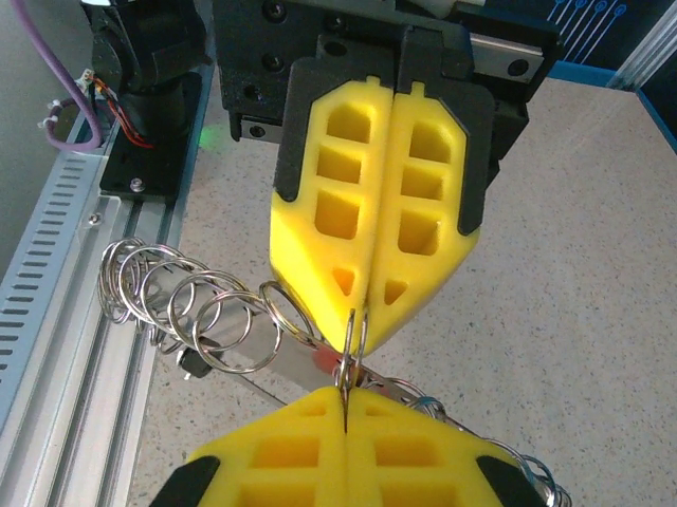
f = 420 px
**Question:** how far apart the spot at x=30, y=123 and the spot at x=146, y=463
Measure in m.
**Answer:** 0.367 meters

**Question:** Find out if the spot at x=647, y=43 is farther than 0.49 meters from the camera
Answer yes or no.
**Answer:** yes

**Question:** Has the spot at x=20, y=75 got more than 0.2 meters of space between it and the camera? Answer yes or no.
**Answer:** yes

